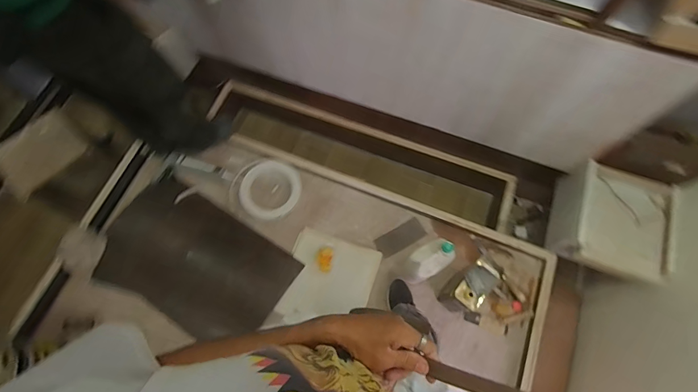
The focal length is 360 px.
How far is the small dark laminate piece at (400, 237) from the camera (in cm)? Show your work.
Opposite edges: (377, 250), (422, 225)
True span ≈ 21.0 cm
Span in the image = √((422 − 377)² + (250 − 225)²) = 51 px
Depth = focal length × true span / span in the image = 360 × 21.0 / 51 = 148.2 cm
